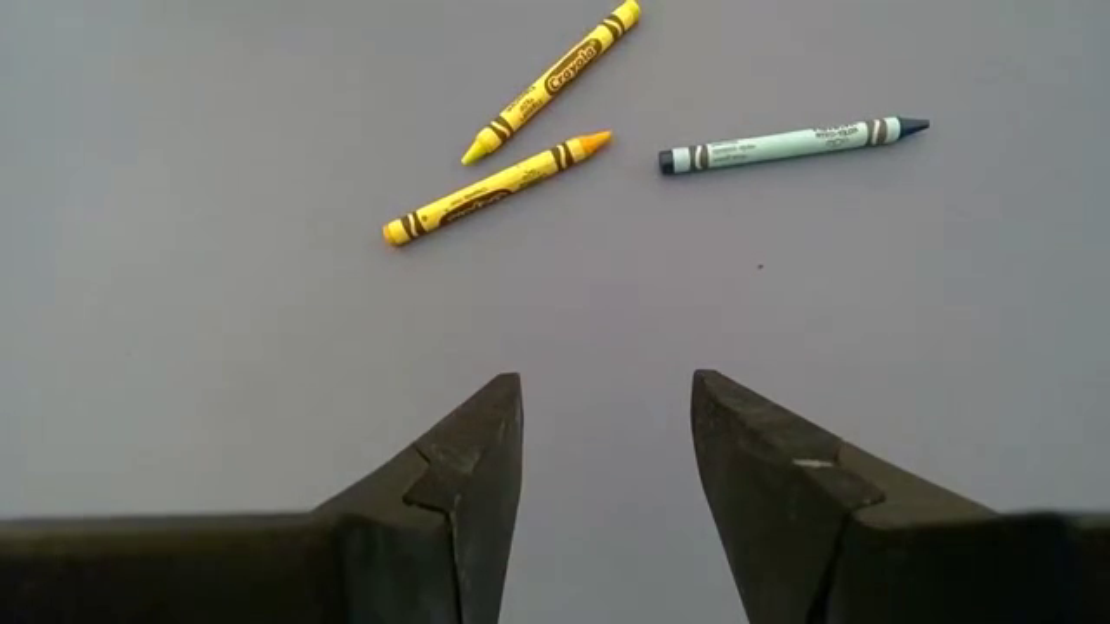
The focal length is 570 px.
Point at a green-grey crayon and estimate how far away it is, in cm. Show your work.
Pixel: (796, 143)
Edge pixels: (660, 164), (928, 124)
Apparent span = sqrt((928 - 660)^2 + (164 - 124)^2) = 271 px
Real span ≈ 9.1 cm
Depth = focal length * real span / apparent span = 570 * 9.1 / 271 = 19.1 cm
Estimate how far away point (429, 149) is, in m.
0.22
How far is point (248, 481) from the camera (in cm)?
19.5
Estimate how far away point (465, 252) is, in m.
0.21
